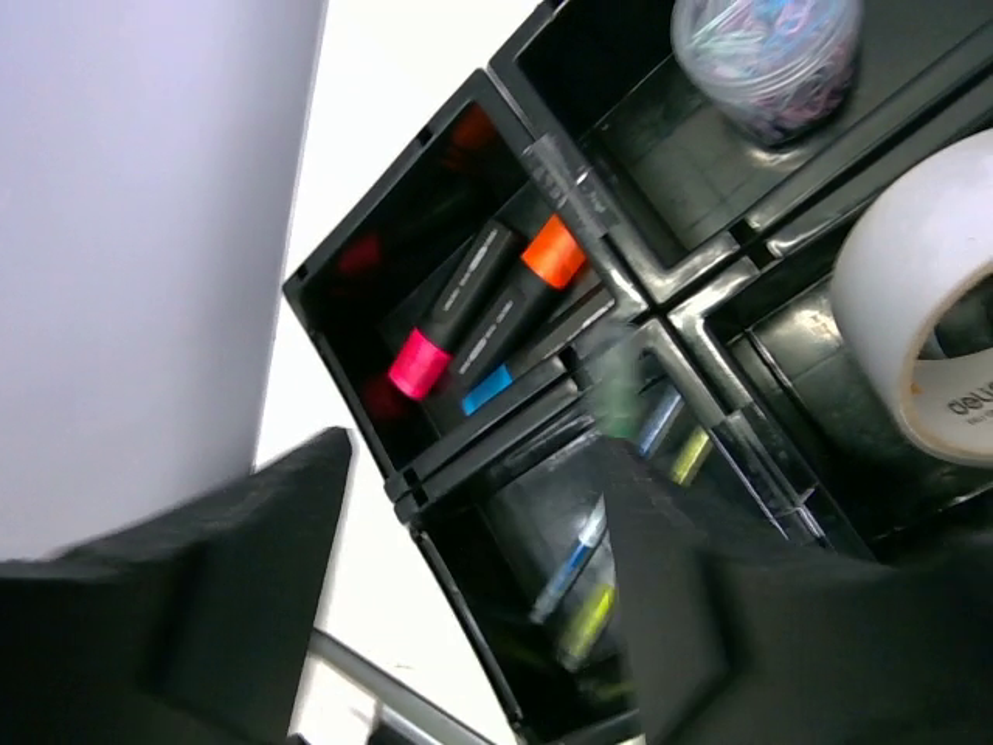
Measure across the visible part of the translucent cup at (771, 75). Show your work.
Real size: about 6.3 cm
Opposite edges: (688, 75), (855, 75)
Apparent size = 855 - 688 = 167 px
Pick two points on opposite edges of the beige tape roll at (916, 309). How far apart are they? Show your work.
Real size: about 7.5 cm
Opposite edges: (911, 169), (911, 443)
Apparent size = 443 - 169 = 274 px
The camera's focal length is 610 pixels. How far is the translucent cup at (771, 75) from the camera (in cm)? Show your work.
Depth = focal length * real size / apparent size = 610 * 6.3 / 167 = 23.0 cm
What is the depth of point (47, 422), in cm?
35.1
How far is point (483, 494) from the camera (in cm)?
31.4
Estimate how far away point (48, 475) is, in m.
0.359
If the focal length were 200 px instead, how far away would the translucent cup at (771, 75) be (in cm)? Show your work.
Depth = focal length * real size / apparent size = 200 * 6.3 / 167 = 7.5 cm
